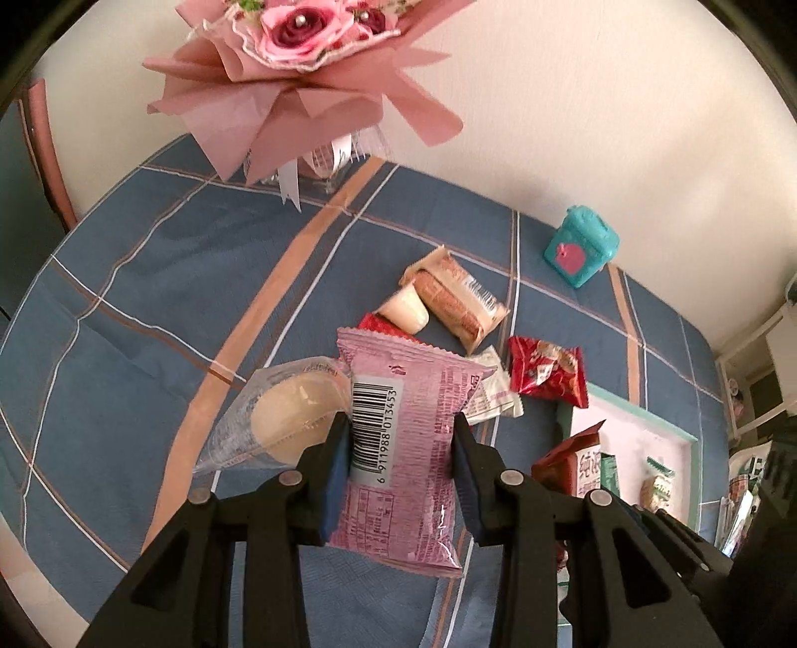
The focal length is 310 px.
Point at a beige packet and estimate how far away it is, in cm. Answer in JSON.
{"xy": [463, 304], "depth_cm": 26.3}
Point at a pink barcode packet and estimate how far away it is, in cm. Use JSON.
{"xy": [408, 388], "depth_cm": 11.0}
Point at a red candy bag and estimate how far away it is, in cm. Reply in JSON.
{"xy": [546, 370], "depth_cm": 24.2}
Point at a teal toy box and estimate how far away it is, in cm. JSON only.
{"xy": [585, 243], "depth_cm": 31.8}
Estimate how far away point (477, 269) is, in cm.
33.0
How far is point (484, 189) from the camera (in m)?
0.418
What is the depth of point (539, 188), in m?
0.388
